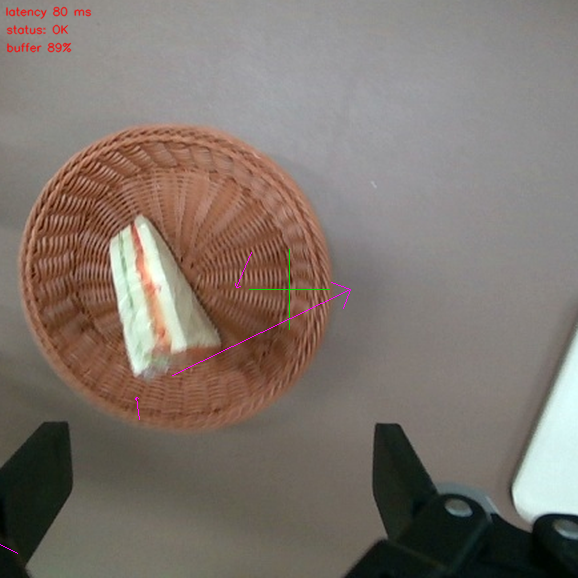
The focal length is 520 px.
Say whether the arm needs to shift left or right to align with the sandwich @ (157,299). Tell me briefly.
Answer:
left
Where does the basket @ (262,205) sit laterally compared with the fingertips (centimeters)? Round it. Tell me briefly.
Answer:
Roughly 1 cm right for the basket @ (262,205).
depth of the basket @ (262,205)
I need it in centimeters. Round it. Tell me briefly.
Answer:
Roughly 50 cm.
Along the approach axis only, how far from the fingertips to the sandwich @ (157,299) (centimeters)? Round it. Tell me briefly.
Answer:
I'd say 28 cm.
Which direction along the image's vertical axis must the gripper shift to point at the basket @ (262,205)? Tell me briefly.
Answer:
Up.
